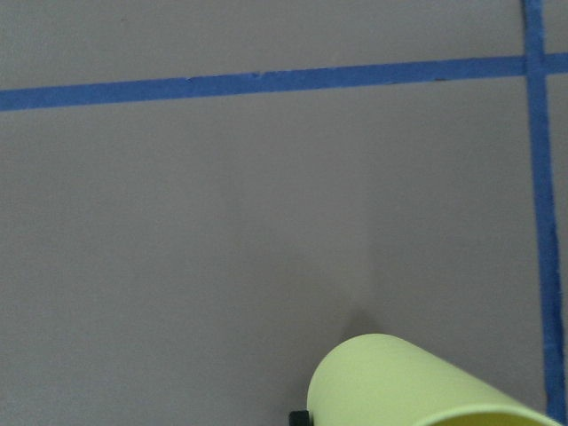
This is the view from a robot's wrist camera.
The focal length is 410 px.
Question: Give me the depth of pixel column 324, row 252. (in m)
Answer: 0.197

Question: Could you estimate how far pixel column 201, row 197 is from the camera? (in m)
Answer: 0.196

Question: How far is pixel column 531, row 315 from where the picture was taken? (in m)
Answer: 0.200

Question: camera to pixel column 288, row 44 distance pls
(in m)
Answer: 0.197

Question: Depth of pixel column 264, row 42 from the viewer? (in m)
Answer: 0.197

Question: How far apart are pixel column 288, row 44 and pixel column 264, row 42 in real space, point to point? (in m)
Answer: 0.011

